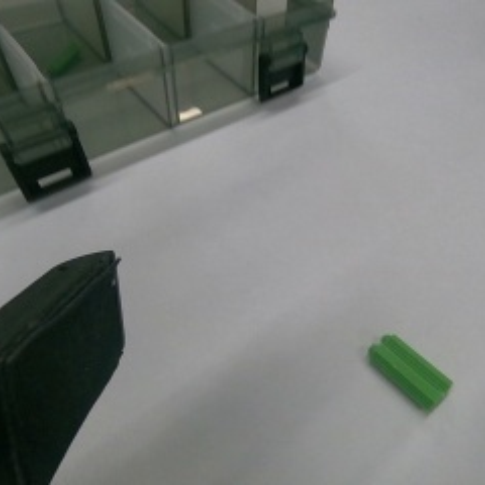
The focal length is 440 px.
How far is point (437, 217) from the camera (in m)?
0.191
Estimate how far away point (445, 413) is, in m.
0.139
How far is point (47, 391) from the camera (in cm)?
6.4
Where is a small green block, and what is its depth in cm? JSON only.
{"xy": [411, 370], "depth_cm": 14.2}
